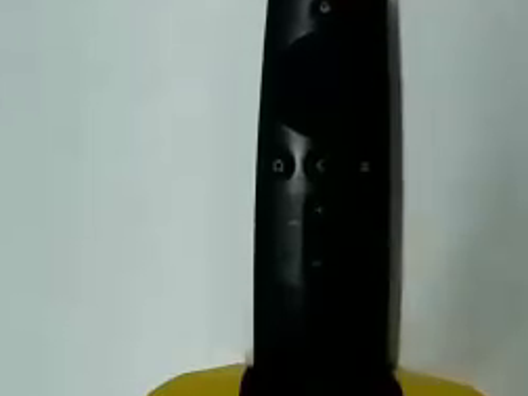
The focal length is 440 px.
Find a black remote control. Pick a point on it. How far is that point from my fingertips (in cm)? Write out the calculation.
Where the fingertips would meet: at (320, 320), depth ≈ 12.4 cm
Black remote control: at (317, 386), depth ≈ 10.0 cm
Ahead = object depth − fingertip depth = 10.0 − 12.4 = -2.4 cm
Right of the fingertips ≈ 0.0 cm
Down from the fingertips ≈ 0.9 cm
Total distance = √(ahead² + right² + down²) = √((-2.4)² + 0.0² + 0.9²) = 2.6 cm
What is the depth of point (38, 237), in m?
0.134
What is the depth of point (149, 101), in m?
0.140
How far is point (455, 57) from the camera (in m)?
0.138
